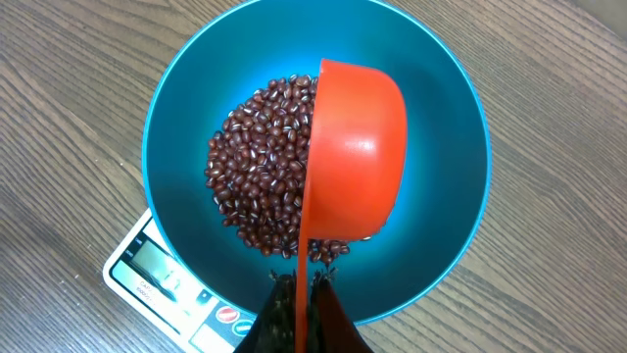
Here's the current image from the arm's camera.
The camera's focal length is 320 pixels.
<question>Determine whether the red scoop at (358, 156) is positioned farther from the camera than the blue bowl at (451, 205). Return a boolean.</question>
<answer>false</answer>
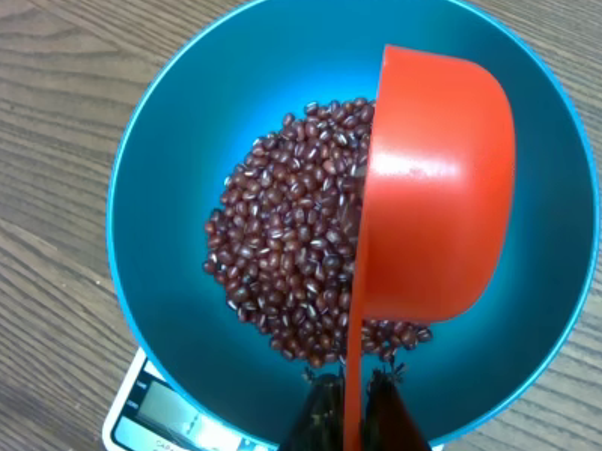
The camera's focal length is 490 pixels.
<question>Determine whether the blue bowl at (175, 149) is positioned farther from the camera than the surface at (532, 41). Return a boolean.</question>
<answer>false</answer>
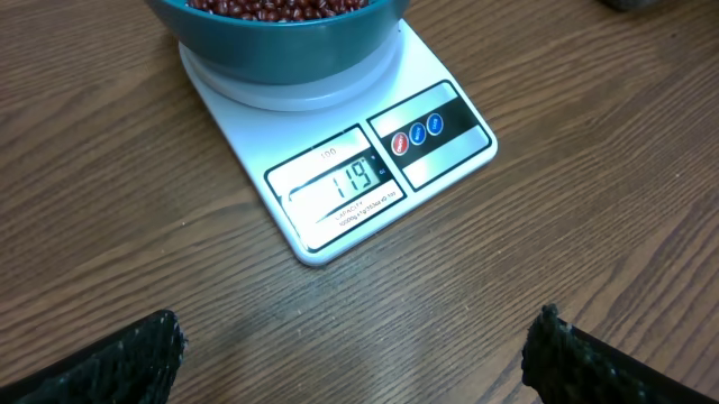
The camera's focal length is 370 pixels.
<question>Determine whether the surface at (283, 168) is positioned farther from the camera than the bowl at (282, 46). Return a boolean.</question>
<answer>true</answer>
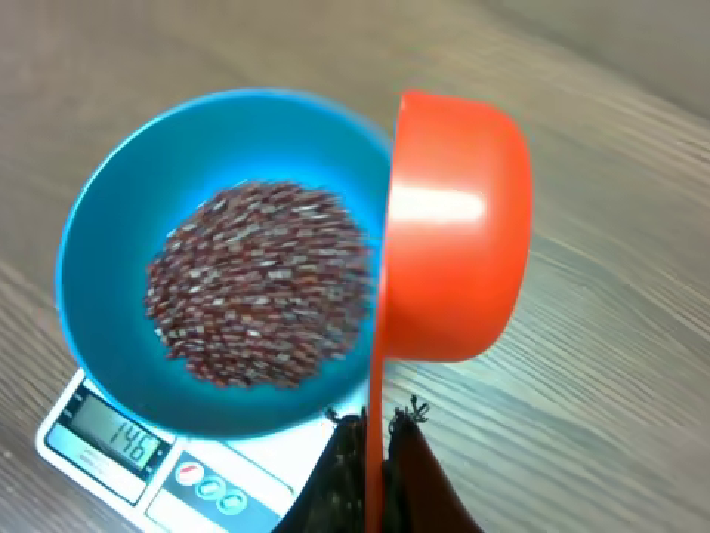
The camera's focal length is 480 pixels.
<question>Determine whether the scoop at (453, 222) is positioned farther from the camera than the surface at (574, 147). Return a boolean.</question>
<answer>false</answer>
